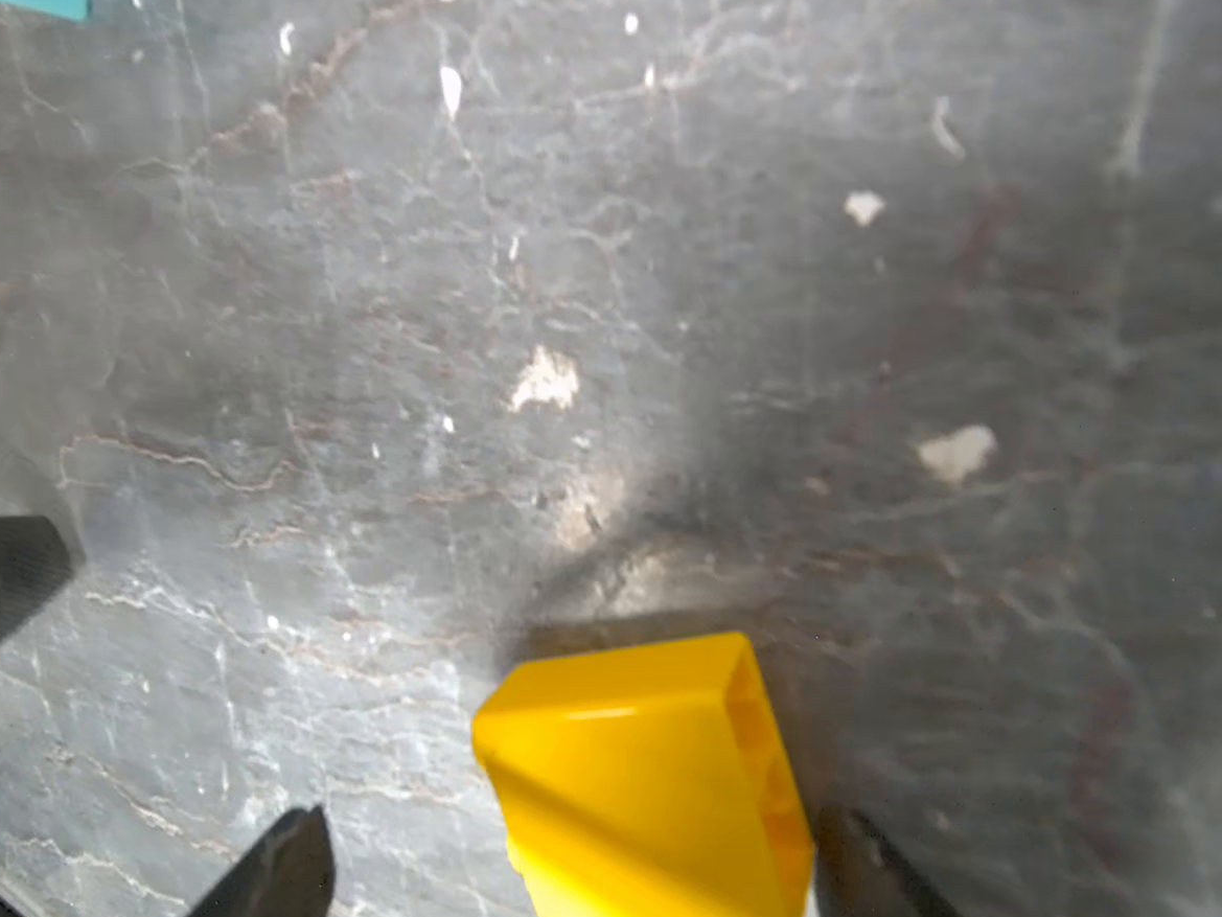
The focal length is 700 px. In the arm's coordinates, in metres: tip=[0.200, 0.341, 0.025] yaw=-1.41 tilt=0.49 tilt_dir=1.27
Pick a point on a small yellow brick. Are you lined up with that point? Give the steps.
Small yellow brick: pixel (643, 792)
Going straight down, the gripper lands at: (587, 841)
Error right in the image ~ 0.008 m
Error up in the image ~ 0.010 m
Image right, in the arm's axes = (cos(yaw), sin(yaw)) = (cos(-1.41), sin(-1.41)) = (0.160, -0.987)
Image up, in the arm's axes = (-sin(yaw), cos(yaw)) = (0.987, 0.160)
Move = error right * image right + error up * image up = 0.008 * (0.160, -0.987) + 0.010 * (0.987, 0.160) = (0.011, -0.006) m
Goal = tip + move = (0.200, 0.341) + (0.011, -0.006) = (0.211, 0.335) m
Length of the move = sqrt(0.011**2 + (-0.006)**2) = 0.013 m
Lined up (within 0.02 m)? 0.013 < 0.02, so yes
